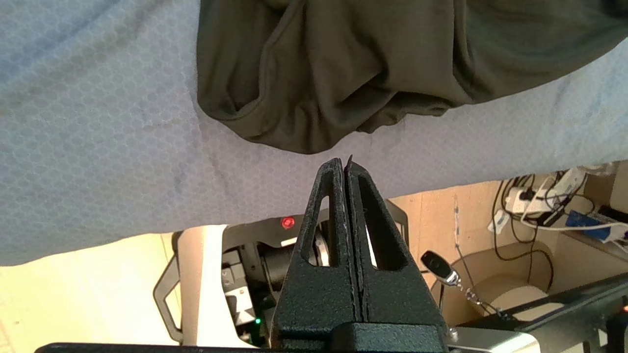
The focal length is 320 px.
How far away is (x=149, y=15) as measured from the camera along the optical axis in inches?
8.10

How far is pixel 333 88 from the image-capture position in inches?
9.49

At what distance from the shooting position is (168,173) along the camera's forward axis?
247mm

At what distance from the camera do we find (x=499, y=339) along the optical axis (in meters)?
0.342

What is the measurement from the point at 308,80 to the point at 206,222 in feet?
0.536

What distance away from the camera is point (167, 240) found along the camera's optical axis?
83.5 cm

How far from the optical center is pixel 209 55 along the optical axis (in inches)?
8.54

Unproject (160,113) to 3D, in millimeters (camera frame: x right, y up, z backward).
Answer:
(-110, 48, -227)

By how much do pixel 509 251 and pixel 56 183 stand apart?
56.70 inches

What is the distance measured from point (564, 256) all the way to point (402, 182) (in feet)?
4.613

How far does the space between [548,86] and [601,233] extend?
4.150 feet

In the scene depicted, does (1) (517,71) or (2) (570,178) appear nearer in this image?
(1) (517,71)

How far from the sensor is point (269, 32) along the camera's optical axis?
0.752 ft

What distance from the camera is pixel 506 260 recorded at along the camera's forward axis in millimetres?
1267

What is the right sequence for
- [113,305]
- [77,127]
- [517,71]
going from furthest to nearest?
[113,305], [517,71], [77,127]

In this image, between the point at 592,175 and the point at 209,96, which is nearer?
the point at 209,96

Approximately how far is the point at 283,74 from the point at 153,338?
97.8 centimetres

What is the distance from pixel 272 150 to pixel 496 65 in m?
0.199

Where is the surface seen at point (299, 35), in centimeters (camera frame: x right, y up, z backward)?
(-1.1, 10.5, -22.8)

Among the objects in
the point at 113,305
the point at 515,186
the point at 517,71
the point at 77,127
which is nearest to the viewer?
the point at 77,127

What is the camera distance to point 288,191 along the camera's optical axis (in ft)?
0.962

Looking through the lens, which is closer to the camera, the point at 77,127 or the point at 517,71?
the point at 77,127

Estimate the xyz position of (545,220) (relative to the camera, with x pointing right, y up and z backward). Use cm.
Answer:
(89.2, -15.0, -122.6)
